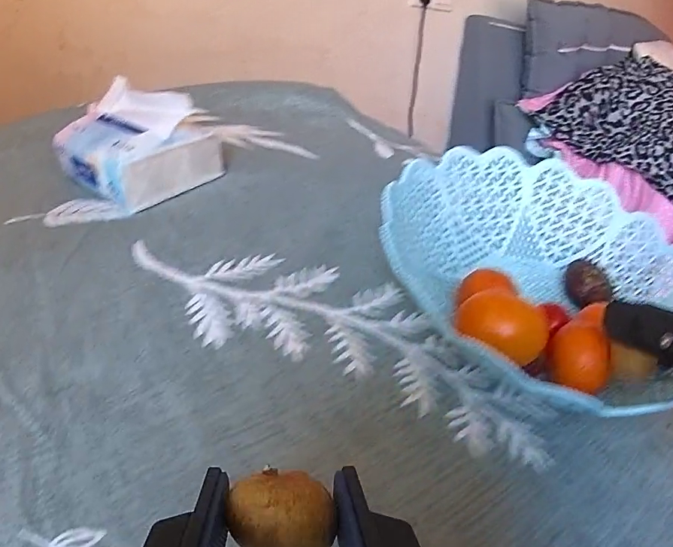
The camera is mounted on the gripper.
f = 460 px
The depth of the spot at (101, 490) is 15.3 centimeters.
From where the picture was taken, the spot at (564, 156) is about 131.0 centimeters away.
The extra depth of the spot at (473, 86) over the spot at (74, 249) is 119.3 centimeters.
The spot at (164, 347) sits 22.0 centimeters from the camera.
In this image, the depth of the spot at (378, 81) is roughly 136.6 centimeters.
